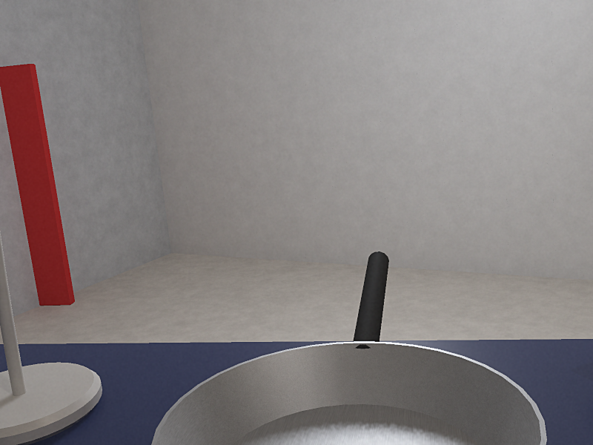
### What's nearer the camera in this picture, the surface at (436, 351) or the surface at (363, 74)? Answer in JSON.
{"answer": "surface at (436, 351)"}

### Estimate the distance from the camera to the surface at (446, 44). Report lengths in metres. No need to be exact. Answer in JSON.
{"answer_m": 2.7}

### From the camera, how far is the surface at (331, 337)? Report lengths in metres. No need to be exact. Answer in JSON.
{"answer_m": 2.3}

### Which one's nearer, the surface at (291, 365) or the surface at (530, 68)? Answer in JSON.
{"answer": "surface at (291, 365)"}

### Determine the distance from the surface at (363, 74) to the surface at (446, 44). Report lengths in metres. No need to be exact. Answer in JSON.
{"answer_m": 0.4}

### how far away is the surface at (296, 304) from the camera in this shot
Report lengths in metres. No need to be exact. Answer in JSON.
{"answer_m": 2.6}

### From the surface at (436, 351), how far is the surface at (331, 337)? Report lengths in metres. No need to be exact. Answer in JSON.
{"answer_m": 1.8}

